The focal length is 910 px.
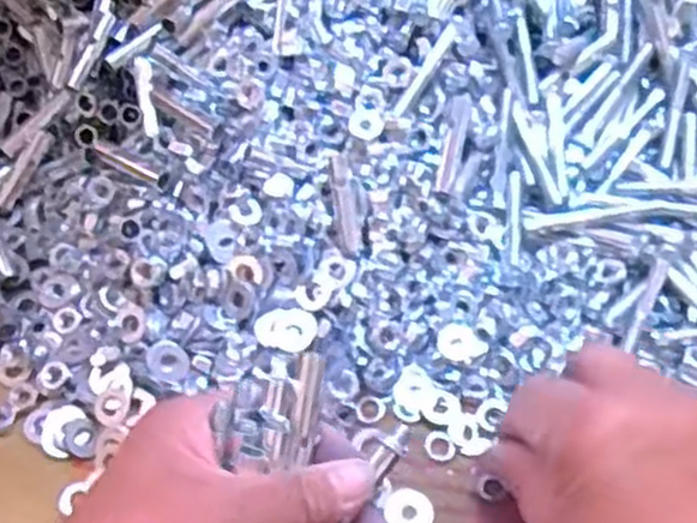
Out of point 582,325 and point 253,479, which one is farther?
point 582,325

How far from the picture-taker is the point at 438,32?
429 millimetres

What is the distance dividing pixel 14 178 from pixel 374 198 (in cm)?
18.6

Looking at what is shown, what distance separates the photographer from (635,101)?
446 mm

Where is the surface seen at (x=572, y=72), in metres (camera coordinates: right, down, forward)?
(0.106, -0.090, 0.454)

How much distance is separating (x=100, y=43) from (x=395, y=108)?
15.3cm

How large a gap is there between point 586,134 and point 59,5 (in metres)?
0.27

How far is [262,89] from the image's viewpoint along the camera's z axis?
0.42 metres

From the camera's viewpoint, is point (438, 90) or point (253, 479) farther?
point (438, 90)

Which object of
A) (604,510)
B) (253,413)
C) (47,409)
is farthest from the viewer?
(47,409)

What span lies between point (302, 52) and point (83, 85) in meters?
0.11

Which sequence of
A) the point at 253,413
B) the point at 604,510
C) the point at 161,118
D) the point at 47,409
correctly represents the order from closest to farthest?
the point at 604,510 → the point at 253,413 → the point at 47,409 → the point at 161,118

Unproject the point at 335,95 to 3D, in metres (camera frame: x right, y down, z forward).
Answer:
(-0.006, -0.075, 0.417)

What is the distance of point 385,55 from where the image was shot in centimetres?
42.5

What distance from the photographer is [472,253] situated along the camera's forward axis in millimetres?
410

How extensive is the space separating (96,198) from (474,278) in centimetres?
18.1

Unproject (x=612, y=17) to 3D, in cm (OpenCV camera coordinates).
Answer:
(12.6, -11.7, 45.9)

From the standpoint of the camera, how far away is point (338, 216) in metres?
0.41

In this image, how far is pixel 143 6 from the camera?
0.45 metres

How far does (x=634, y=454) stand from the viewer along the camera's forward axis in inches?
10.62

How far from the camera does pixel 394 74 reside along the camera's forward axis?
16.63 inches

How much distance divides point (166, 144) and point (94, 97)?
4.8cm

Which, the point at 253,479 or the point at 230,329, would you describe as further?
the point at 230,329
